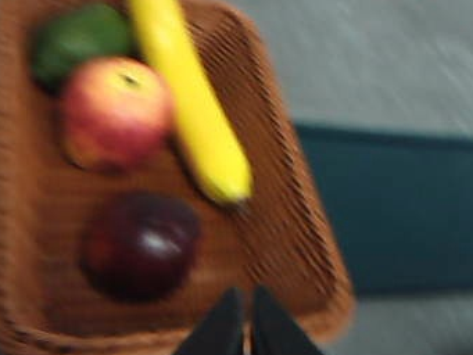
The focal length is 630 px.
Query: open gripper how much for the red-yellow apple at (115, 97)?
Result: ~2.6 in
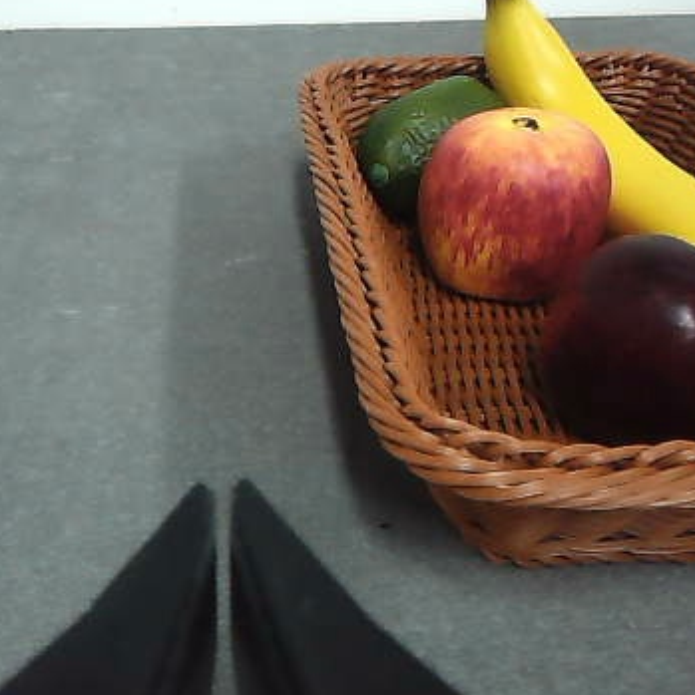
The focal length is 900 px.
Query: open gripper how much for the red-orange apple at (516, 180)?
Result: ~2.6 in
